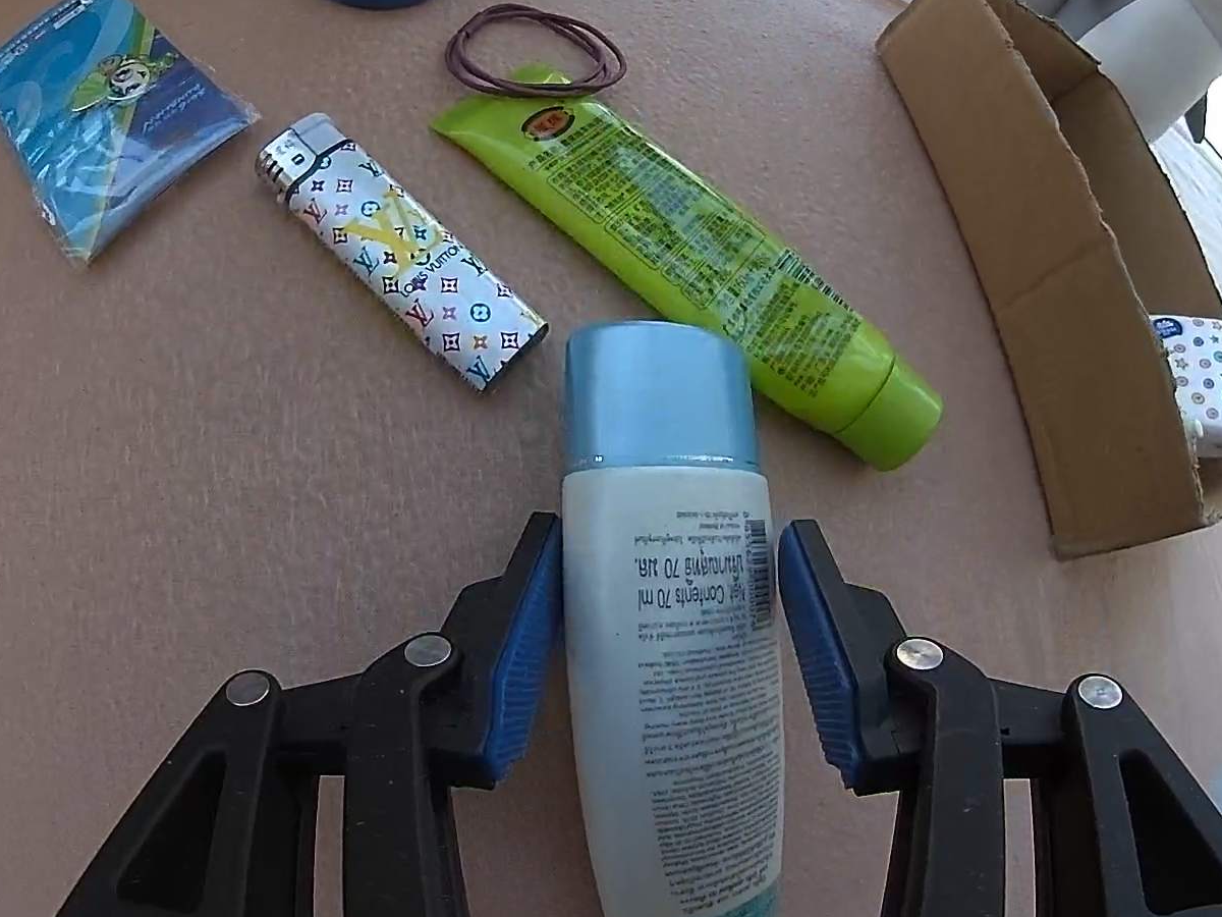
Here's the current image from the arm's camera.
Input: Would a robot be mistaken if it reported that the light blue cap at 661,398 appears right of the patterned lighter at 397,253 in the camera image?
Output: no
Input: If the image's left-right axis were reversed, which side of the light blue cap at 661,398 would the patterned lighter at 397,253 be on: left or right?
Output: right
